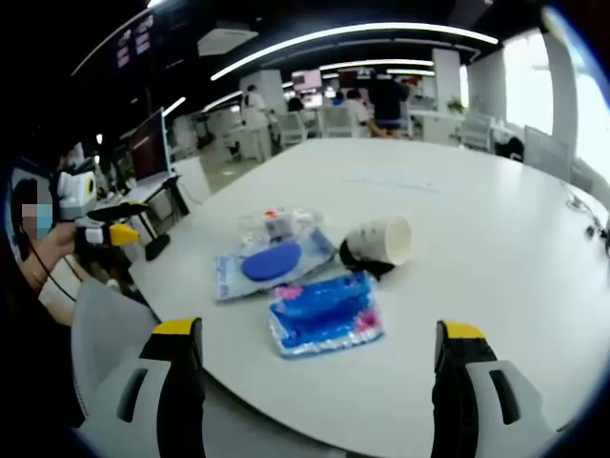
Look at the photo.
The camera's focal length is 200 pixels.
| the spot at pixel (325, 109) camera depth | 2.6 m |
| Euclidean the spot at pixel (423, 123)–the spot at pixel (275, 127) | 2.5 m |
| the spot at pixel (265, 73) distance from lens | 3.5 m |
| farther of the spot at pixel (423, 123) and the spot at pixel (199, 197) | the spot at pixel (423, 123) |
